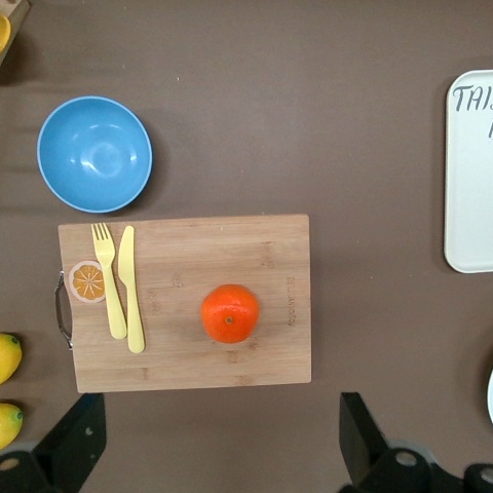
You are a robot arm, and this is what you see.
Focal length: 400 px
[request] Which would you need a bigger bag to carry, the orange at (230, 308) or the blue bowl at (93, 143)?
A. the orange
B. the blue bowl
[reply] B
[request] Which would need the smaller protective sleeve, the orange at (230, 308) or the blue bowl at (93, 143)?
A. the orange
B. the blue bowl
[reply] A
